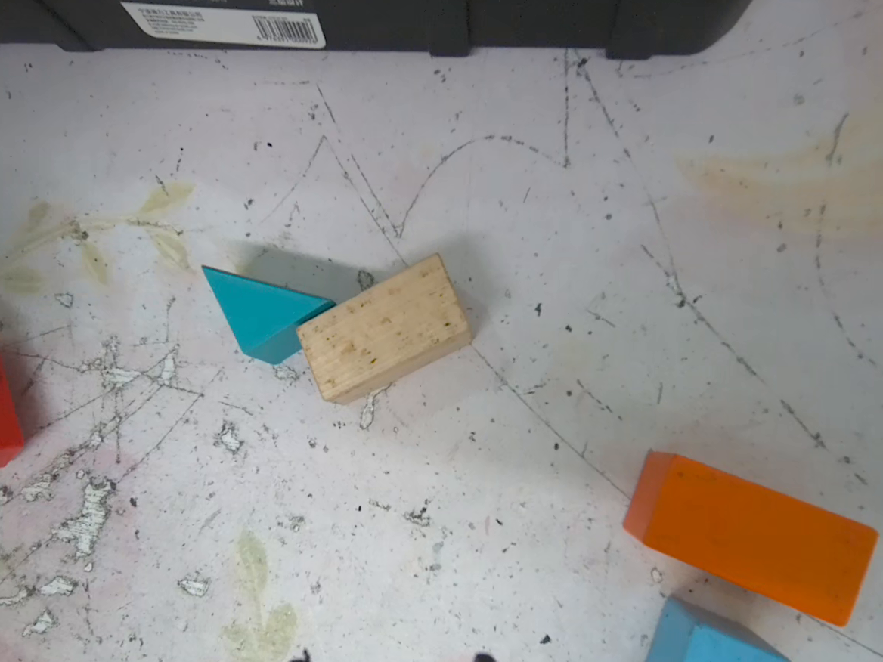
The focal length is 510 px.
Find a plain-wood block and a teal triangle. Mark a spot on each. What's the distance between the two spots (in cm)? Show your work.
Plain-wood block: pixel (402, 324), depth ~ 18.6 cm
Teal triangle: pixel (266, 311), depth ~ 19.6 cm
Offset in the image plane ~ 5.2 cm
Depth offset = 19.6 - 18.6 = 1.0 cm
Total distance = sqrt(offset in the image plane**2 + depth offset**2) = sqrt(5.2**2 + 1.0**2) = 5.3 cm
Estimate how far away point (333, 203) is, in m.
0.23
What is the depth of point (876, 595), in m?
0.17
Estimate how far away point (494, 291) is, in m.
0.21
